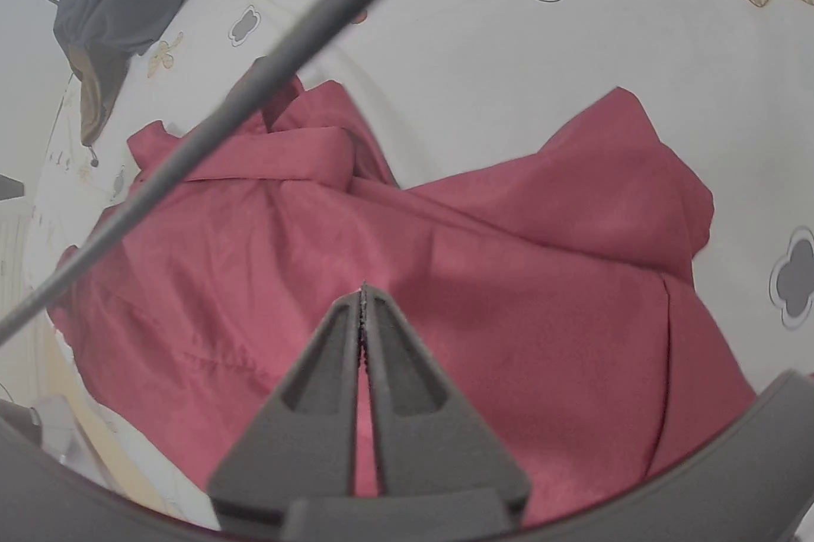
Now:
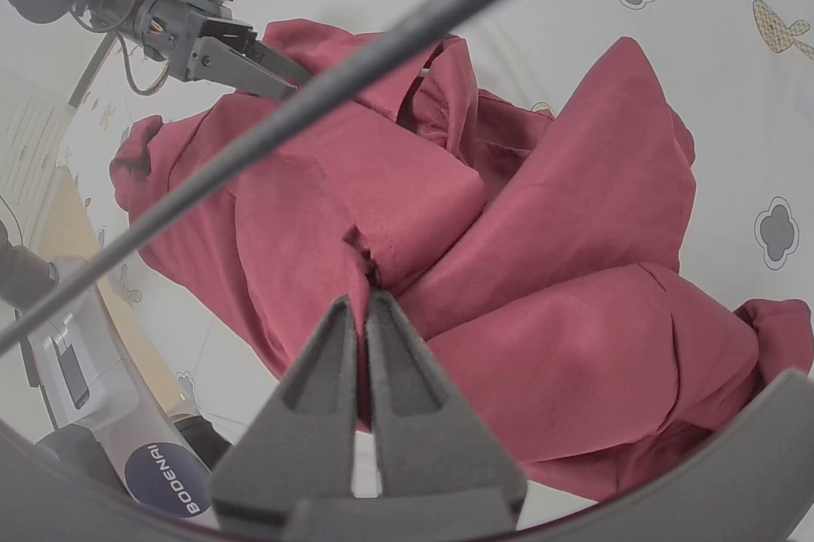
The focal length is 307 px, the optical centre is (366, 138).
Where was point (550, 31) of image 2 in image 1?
[438, 70]
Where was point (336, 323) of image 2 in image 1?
on the gripper
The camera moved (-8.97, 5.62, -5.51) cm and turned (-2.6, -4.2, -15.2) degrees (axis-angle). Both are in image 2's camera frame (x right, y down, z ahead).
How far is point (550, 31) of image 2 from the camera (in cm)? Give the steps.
In image 1: (438, 70)
Lens distortion: too large to triangulate
Depth ≈ 22.8 cm
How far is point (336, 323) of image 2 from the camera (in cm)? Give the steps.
In image 1: it moves with the camera, so can't triangulate
Depth ≈ 7.0 cm
